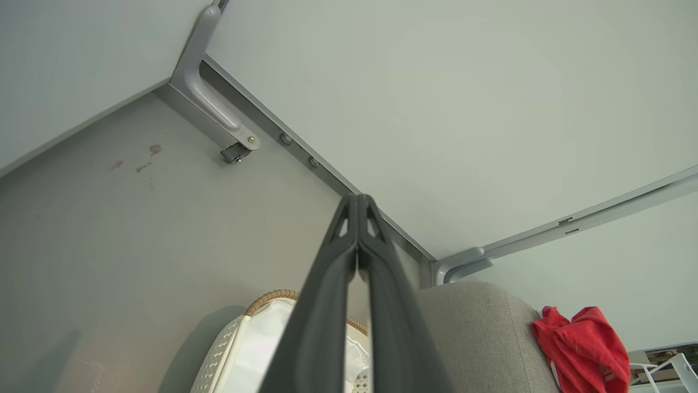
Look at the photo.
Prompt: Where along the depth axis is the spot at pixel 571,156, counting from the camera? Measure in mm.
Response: Approximately 604 mm.

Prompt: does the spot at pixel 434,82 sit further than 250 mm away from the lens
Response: Yes.

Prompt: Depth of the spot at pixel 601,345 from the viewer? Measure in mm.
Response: It's 426 mm away.

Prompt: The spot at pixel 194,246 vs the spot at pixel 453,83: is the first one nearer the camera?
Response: Yes.

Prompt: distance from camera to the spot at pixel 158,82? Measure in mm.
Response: Estimated at 465 mm.

